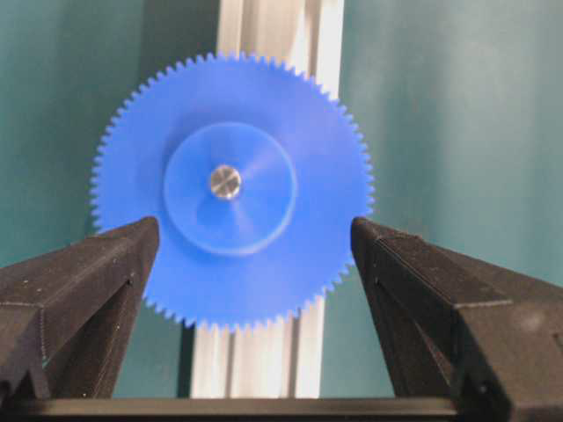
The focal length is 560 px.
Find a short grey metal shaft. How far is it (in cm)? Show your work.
Location: (226, 183)
Edge pixels: (223, 198), (227, 165)
Span in pixels = √((227 - 223)² + (198 - 165)²) = 33 px
Actual span ≈ 1.2 cm
Depth = focal length × actual span / span in pixels = 560 × 1.2 / 33 = 20.4 cm
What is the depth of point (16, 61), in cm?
29.3
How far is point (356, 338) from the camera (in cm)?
27.4
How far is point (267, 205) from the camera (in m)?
0.219
